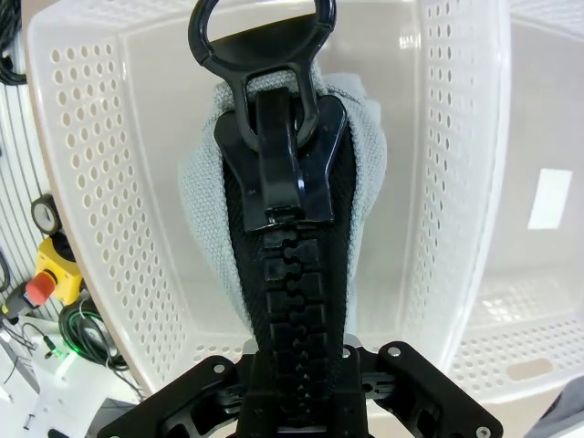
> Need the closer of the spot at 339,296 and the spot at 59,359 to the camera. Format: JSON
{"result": "spot at 339,296"}
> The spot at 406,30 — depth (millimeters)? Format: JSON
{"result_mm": 163}
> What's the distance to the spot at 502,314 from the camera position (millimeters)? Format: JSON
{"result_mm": 256}
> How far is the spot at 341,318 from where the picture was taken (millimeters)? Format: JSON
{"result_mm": 82}
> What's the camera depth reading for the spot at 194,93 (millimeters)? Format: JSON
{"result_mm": 192}
